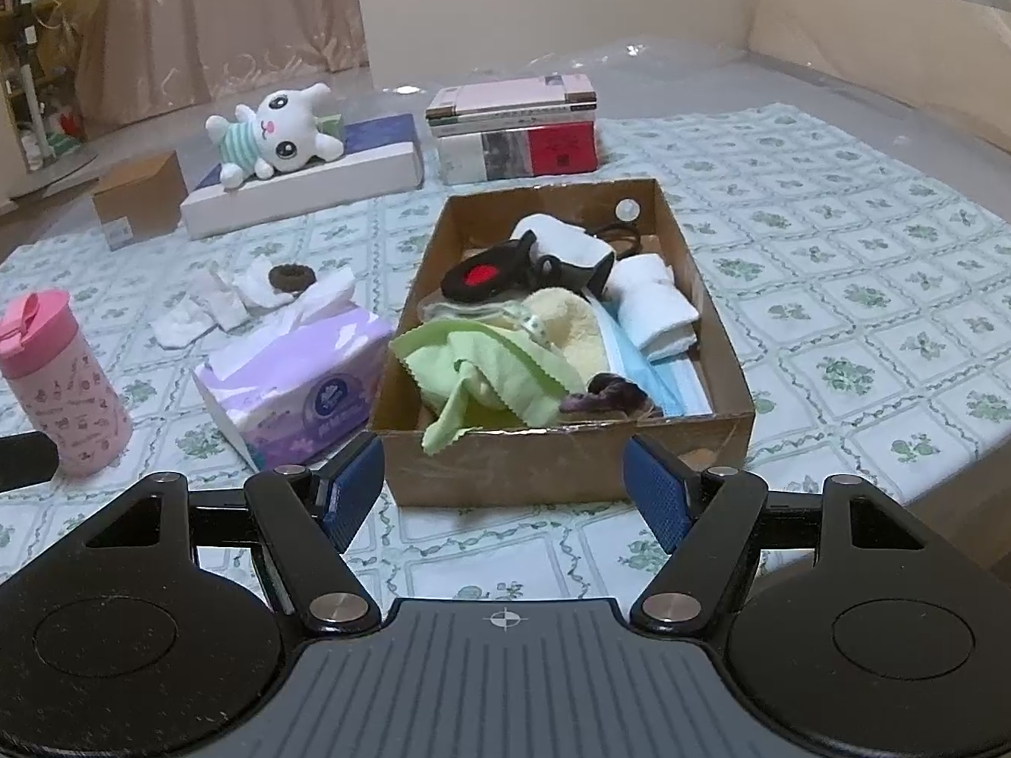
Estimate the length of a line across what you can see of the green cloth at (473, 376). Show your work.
Physical size ≈ 8.8 cm
Endpoints: (419, 390), (562, 355)
Size in the image = sqrt((562 - 419)^2 + (390 - 355)^2) = 147 px
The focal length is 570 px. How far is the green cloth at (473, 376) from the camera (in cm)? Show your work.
Depth = focal length * physical size / size in the image = 570 * 8.8 / 147 = 34.1 cm
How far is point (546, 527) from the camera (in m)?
0.31
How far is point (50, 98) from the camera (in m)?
1.65
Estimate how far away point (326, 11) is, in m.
1.92
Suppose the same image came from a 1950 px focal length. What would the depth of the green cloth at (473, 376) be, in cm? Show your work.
Depth = focal length * physical size / size in the image = 1950 * 8.8 / 147 = 116.7 cm
